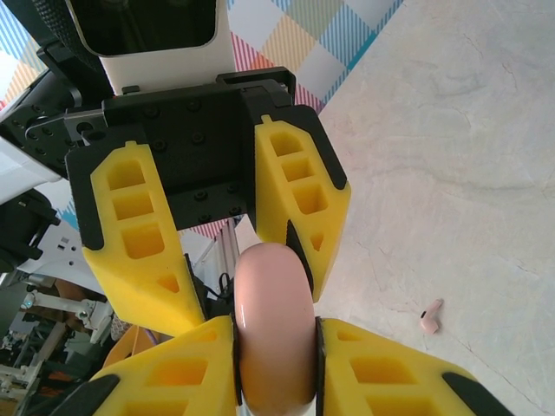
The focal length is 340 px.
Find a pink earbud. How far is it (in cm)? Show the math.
Location: (428, 322)
Edges: (428, 333), (432, 303)
Apparent size = sqrt((432 - 428)**2 + (333 - 303)**2) = 30 px
Real size ~ 2.8 cm
Distance from the camera = focal length * real size / apparent size = 340 * 2.8 / 30 = 31.7 cm
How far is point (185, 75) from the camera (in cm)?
14.1
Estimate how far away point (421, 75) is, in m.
0.494
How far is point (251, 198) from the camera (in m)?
0.150
